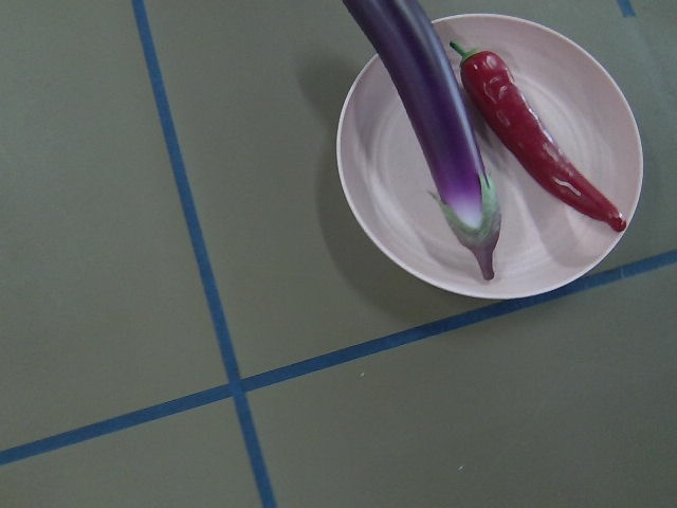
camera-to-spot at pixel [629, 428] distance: 14.2 inches.
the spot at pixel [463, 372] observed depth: 14.5 inches.
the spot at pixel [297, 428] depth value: 14.3 inches.
